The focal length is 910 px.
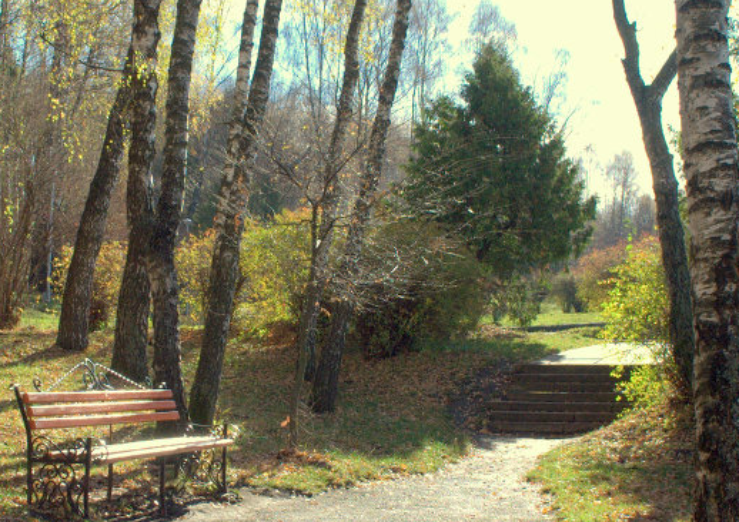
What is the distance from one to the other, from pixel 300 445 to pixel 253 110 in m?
4.62

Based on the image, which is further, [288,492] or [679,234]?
[679,234]

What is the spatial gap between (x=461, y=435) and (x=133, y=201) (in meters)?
7.34

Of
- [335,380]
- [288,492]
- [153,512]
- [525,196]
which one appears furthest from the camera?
[525,196]

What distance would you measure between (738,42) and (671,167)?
639cm

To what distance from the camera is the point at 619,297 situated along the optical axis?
14.4 m

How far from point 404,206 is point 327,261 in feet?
10.2

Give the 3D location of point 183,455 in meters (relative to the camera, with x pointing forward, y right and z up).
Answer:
(9.60, -2.00, -2.08)

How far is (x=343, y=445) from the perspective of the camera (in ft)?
43.3

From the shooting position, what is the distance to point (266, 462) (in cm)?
1117

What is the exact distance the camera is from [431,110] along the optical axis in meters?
24.8

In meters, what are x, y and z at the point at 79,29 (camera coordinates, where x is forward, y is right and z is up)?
(12.57, -4.15, 3.32)

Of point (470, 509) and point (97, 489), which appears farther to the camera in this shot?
point (470, 509)

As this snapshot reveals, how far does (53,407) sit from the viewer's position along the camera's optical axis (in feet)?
25.1

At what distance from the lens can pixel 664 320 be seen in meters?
13.7

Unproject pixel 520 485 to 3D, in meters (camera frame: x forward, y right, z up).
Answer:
(11.69, 1.82, -2.78)

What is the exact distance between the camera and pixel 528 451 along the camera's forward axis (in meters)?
14.5

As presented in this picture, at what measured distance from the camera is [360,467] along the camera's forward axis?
1181 cm

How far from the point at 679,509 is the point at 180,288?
1369 centimetres

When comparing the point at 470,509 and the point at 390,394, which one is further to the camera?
the point at 390,394

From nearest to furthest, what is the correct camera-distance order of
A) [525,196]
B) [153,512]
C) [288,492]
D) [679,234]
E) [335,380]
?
[153,512], [288,492], [679,234], [335,380], [525,196]

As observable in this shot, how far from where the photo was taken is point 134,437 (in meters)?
11.4

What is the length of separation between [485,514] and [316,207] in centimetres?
406
